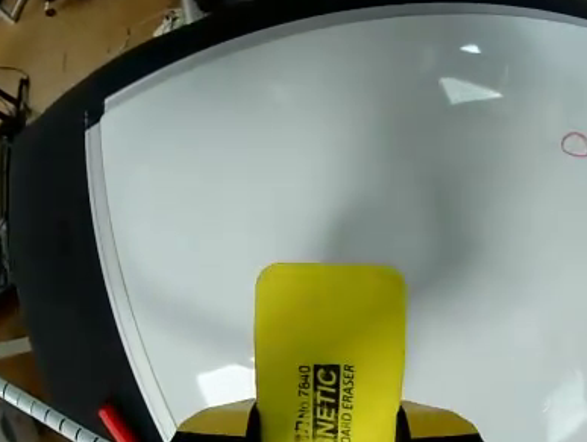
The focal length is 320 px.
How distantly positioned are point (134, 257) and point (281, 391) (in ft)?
0.542

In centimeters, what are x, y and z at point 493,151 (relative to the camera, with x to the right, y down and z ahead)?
(14.1, -5.5, 19.4)

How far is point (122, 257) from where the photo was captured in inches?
8.10

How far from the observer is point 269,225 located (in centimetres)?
19.9

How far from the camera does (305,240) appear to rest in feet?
0.641

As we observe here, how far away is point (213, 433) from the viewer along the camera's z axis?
70 mm

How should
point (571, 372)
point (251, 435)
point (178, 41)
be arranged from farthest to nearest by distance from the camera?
point (178, 41)
point (571, 372)
point (251, 435)

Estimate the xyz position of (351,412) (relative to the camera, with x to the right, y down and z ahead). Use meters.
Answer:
(0.016, 0.054, 0.078)

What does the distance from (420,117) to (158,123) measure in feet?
0.622

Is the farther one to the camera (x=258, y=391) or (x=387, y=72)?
(x=387, y=72)

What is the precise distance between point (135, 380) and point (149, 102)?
210 millimetres

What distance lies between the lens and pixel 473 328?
0.176 meters

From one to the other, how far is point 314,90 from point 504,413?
270 millimetres

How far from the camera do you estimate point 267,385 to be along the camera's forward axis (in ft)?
0.274

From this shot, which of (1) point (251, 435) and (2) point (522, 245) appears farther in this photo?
(2) point (522, 245)

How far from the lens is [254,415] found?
81mm

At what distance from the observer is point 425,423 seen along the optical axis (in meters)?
0.070

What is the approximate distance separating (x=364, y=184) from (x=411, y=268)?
0.060 meters

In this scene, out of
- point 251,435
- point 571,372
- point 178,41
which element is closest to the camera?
point 251,435

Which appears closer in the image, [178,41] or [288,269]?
[288,269]

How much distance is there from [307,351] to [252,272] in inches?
4.49

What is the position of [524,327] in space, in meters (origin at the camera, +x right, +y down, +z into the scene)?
(0.160, 0.069, 0.171)

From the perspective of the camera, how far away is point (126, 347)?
0.639 feet
